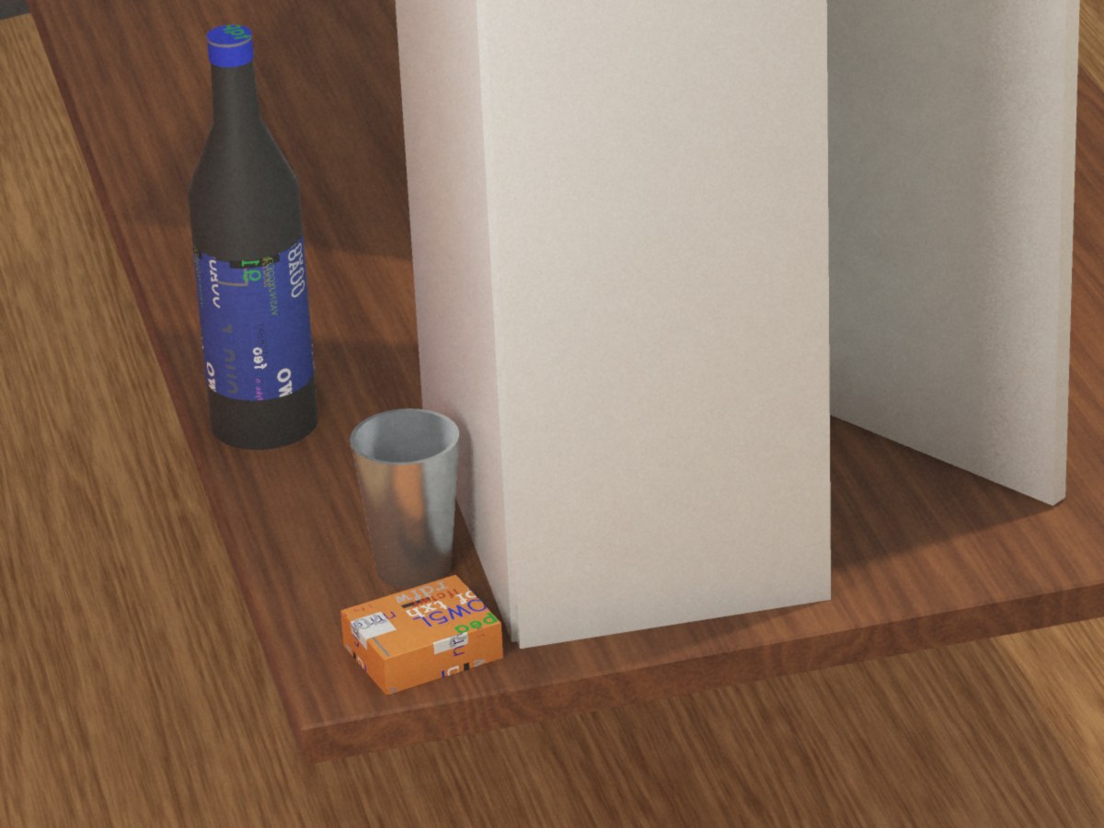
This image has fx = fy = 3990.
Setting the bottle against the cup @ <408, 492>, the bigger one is the bottle.
